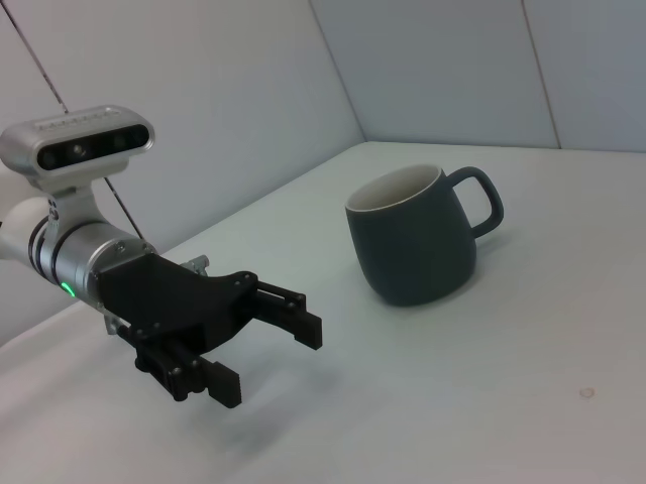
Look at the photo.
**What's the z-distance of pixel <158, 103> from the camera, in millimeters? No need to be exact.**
~812 millimetres

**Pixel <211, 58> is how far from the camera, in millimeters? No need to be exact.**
~834 millimetres

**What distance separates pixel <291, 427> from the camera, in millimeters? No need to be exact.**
~403 millimetres

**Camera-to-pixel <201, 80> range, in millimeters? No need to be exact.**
~833 millimetres

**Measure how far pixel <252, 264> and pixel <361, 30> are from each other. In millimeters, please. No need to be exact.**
~353 millimetres

